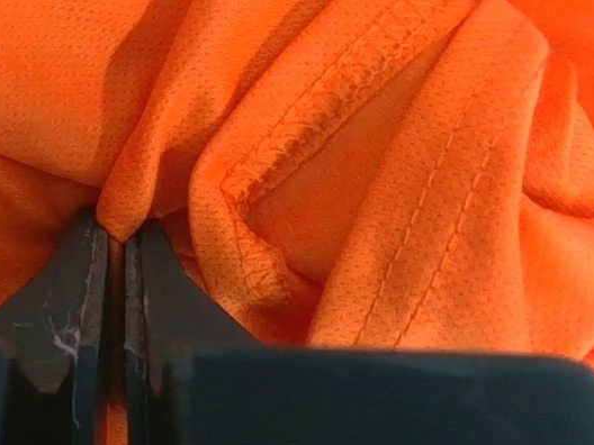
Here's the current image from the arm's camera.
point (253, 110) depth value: 0.125 m
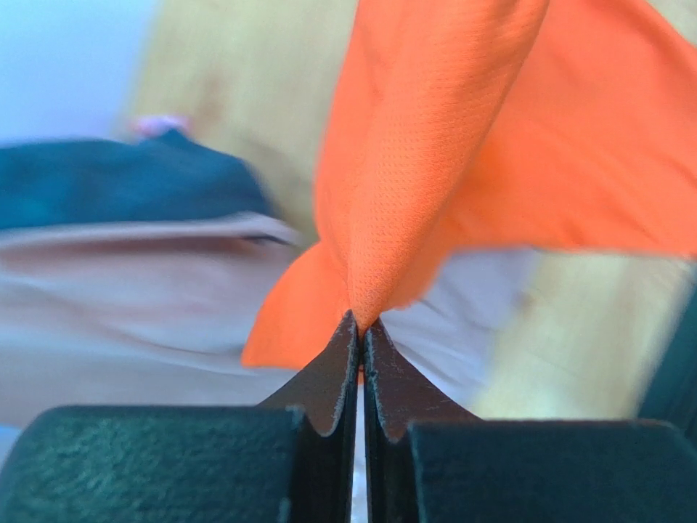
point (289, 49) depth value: 0.555 m
